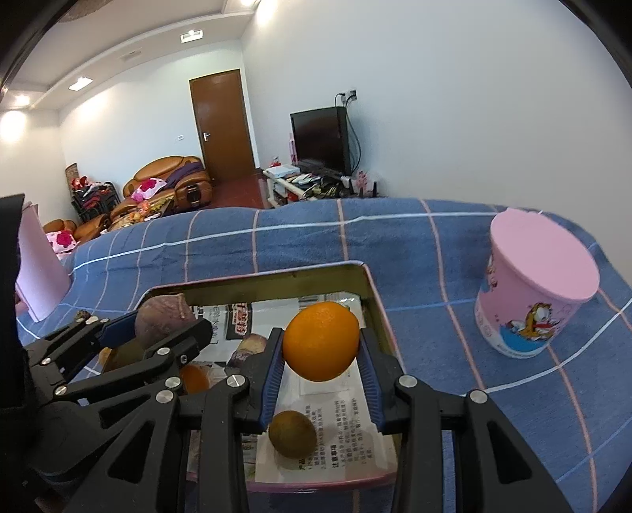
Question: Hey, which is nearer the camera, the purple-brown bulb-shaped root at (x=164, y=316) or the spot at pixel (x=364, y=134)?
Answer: The purple-brown bulb-shaped root at (x=164, y=316) is nearer the lens.

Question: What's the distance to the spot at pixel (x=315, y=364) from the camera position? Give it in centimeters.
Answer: About 9.8 centimeters.

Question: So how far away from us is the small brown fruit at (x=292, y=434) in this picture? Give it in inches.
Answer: I'd say 4.2 inches.

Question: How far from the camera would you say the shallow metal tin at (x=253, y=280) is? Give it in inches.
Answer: 7.6 inches from the camera.

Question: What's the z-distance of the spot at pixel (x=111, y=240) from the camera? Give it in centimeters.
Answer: It's 28.9 centimeters away.

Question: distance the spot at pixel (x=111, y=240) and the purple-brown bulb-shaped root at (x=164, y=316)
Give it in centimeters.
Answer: Estimated: 31.0 centimeters.

